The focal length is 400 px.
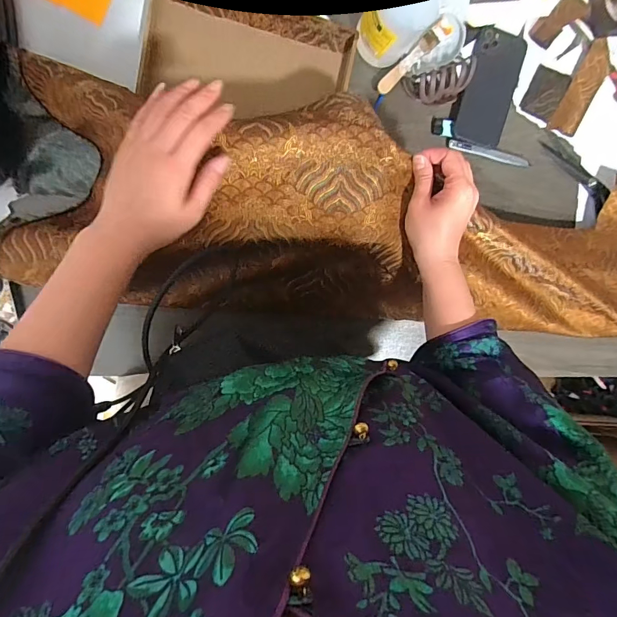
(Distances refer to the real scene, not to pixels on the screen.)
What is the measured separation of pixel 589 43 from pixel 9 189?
889 millimetres

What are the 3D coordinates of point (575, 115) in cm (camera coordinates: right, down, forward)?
(42.9, -31.0, 64.8)

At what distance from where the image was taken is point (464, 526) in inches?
7.89

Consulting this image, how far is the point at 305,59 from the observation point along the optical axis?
1.873 ft

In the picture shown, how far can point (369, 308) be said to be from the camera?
560 millimetres

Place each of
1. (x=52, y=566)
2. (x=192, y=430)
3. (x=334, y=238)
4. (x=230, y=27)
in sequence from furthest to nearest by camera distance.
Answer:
(x=230, y=27) > (x=334, y=238) > (x=192, y=430) > (x=52, y=566)

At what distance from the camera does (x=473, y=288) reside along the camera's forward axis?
0.558 metres

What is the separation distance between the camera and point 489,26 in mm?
592

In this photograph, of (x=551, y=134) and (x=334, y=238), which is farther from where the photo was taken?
(x=551, y=134)

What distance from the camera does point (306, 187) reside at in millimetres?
437

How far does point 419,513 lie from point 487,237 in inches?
17.08

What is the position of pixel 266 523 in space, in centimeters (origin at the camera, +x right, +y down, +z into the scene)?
(-2.0, 10.2, 19.1)

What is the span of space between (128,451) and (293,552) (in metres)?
0.114

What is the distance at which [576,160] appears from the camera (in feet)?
2.195

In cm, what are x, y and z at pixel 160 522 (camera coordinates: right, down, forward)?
(-6.9, 10.0, 18.9)

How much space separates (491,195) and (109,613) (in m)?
0.736

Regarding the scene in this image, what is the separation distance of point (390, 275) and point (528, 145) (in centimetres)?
38.1

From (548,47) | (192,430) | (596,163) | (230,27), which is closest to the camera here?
(192,430)

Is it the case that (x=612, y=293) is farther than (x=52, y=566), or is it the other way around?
(x=612, y=293)

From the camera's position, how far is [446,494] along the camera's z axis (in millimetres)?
216

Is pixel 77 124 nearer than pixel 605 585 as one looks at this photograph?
No

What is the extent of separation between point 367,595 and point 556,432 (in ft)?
0.847

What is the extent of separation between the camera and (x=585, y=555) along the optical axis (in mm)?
199
